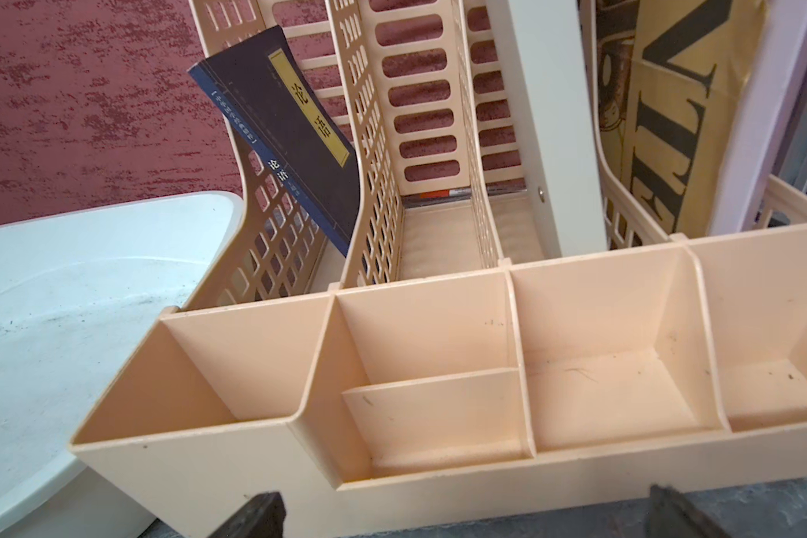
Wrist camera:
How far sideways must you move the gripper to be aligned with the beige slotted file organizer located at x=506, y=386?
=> 2.0cm right
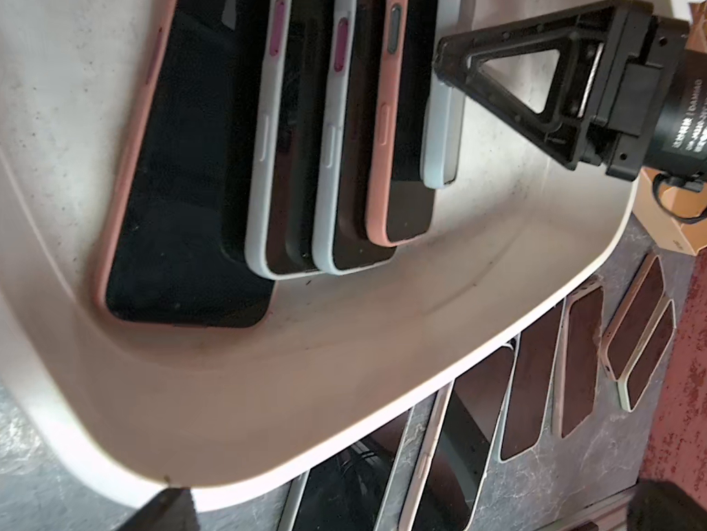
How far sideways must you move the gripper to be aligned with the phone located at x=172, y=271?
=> 10.2cm left
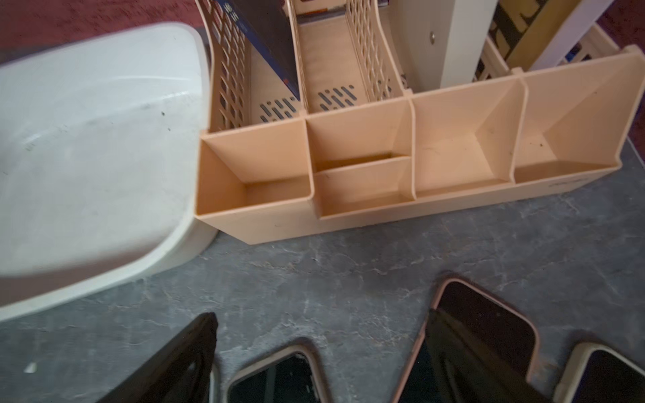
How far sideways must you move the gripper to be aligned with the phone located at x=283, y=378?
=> 3.0cm left
